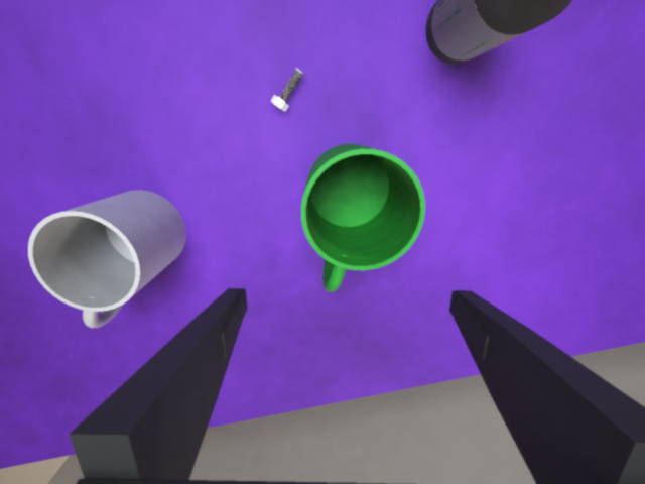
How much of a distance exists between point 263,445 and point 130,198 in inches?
24.49

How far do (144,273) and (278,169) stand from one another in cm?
13.8

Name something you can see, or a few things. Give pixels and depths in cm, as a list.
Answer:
- mug (360,210): 29.6 cm
- bolt (287,91): 25.9 cm

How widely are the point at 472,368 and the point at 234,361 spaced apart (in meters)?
0.267

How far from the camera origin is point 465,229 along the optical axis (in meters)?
0.308

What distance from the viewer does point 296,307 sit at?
0.333m

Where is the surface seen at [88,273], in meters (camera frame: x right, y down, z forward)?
(-0.194, 0.026, 0.264)

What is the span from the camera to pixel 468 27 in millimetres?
197

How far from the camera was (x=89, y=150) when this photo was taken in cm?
28.0

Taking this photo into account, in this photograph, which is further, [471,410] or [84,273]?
[471,410]

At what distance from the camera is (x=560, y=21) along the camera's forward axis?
0.253m

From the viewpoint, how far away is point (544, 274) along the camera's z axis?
32.5 centimetres

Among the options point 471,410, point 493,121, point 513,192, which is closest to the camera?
point 493,121

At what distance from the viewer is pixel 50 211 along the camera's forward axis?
0.976 feet

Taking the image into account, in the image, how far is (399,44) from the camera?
0.843ft

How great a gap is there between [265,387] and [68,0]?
39.5 cm

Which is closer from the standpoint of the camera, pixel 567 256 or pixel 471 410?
pixel 567 256

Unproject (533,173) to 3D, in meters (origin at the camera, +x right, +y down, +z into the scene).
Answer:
(0.193, -0.062, 0.292)
